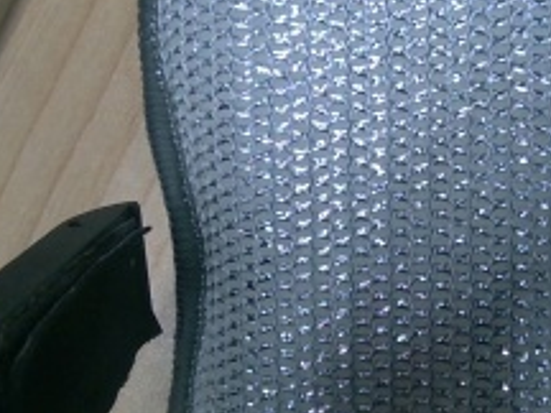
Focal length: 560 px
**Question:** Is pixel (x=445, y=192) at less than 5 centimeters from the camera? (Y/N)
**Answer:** N

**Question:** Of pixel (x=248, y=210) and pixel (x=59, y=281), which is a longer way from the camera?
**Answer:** pixel (x=248, y=210)

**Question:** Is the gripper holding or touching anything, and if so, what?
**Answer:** The gripper doesn't appear to be holding or touching anything.

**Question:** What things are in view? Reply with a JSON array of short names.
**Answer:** ["silvery woven cloth or pad", "black gripper finger", "light wooden surface"]

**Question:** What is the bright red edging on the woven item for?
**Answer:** The edging isn't red; it's dark grey-green.

